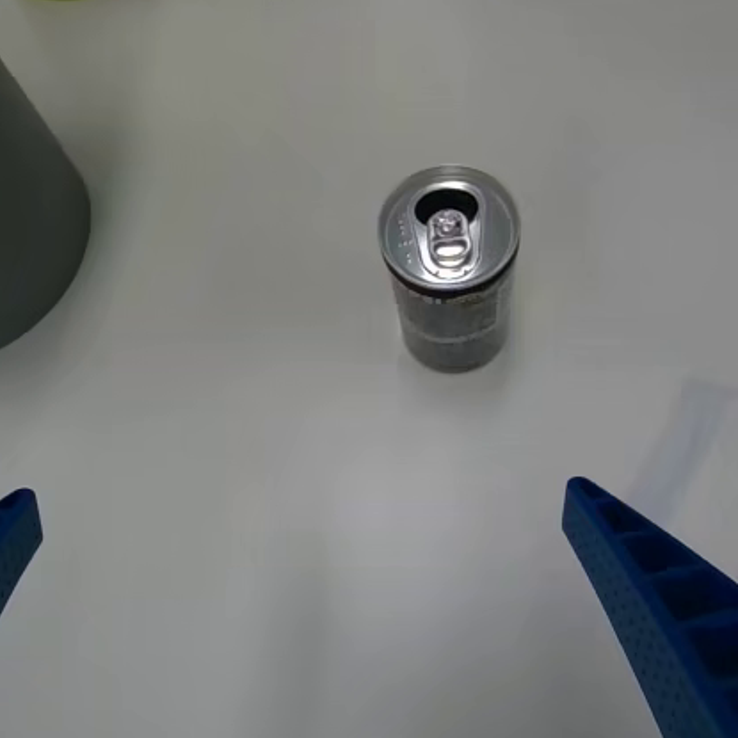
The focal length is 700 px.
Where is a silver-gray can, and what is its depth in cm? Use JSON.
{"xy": [452, 255], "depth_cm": 25.6}
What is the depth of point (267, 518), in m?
0.335
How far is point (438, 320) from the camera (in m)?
0.278
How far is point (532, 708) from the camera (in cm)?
28.4
